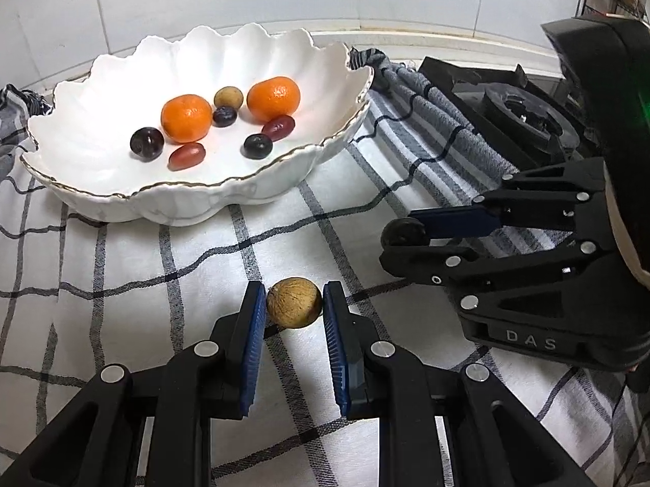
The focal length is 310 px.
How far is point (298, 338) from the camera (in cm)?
15.6
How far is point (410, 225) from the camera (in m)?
0.165
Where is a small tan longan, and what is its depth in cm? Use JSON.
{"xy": [293, 302], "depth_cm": 11.7}
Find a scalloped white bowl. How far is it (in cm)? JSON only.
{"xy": [103, 200], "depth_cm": 13.7}
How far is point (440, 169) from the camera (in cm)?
23.3
